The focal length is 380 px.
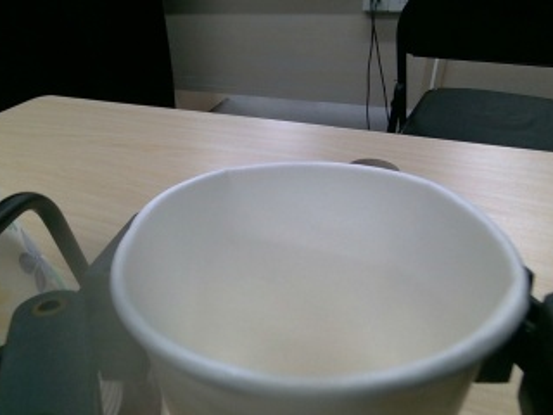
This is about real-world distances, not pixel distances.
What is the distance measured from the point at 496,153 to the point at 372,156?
0.379 feet

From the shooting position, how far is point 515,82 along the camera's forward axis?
122.5 centimetres

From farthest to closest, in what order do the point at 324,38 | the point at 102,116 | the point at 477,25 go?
the point at 324,38 > the point at 477,25 > the point at 102,116

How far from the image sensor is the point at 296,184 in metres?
0.096

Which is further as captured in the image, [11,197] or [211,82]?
[211,82]

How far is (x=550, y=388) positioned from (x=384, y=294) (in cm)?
3.6

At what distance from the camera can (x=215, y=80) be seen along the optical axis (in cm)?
163.7

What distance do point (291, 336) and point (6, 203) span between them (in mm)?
88

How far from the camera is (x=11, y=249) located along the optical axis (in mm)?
115

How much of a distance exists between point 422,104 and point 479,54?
0.285m

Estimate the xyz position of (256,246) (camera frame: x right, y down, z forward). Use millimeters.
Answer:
(-5, 10, 98)

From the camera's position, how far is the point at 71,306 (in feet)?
0.203

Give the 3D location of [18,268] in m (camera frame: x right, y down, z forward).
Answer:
(-0.084, 0.020, 0.117)

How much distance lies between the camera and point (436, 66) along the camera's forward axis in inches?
50.23

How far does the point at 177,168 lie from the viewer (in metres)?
0.370

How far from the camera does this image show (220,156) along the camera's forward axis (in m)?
0.385

